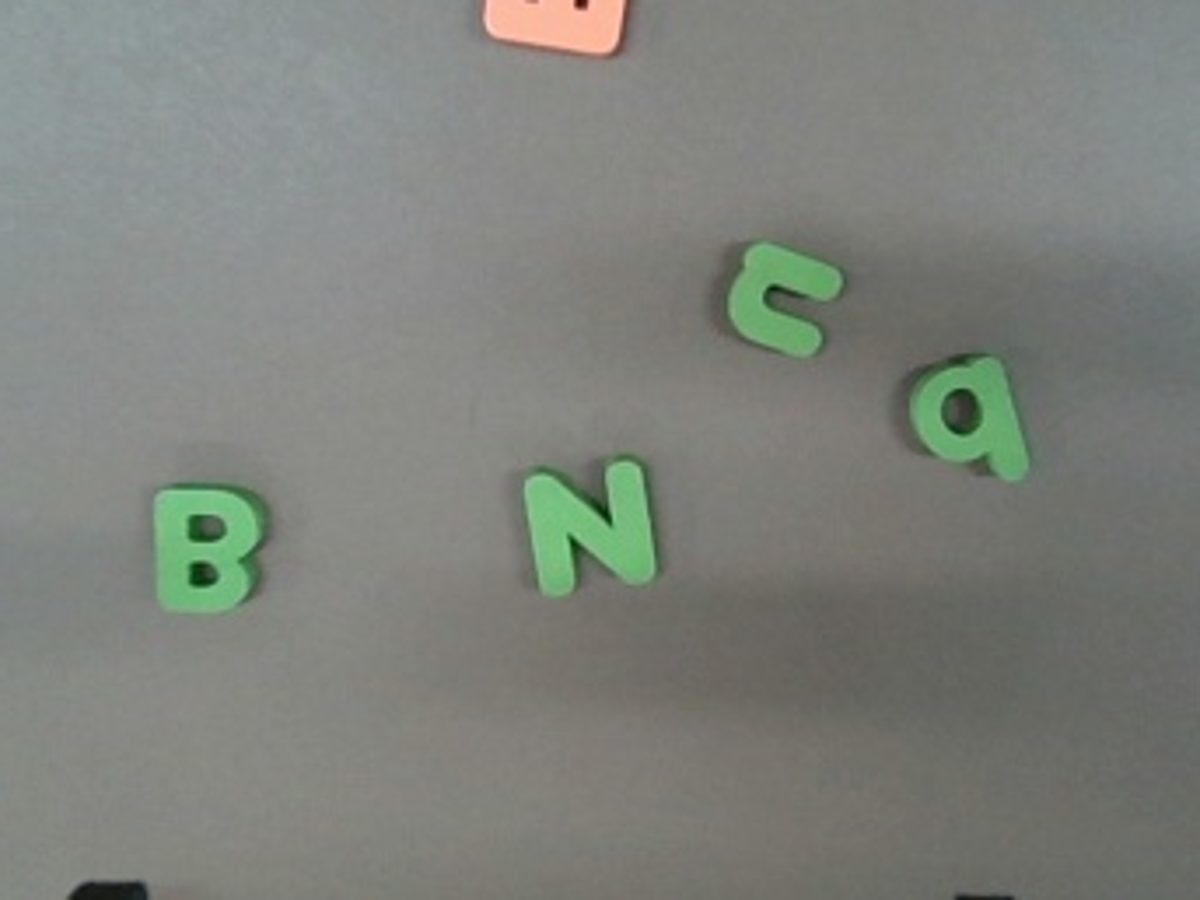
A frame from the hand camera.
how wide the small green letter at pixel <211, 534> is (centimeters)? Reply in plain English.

About 2.4 cm across.

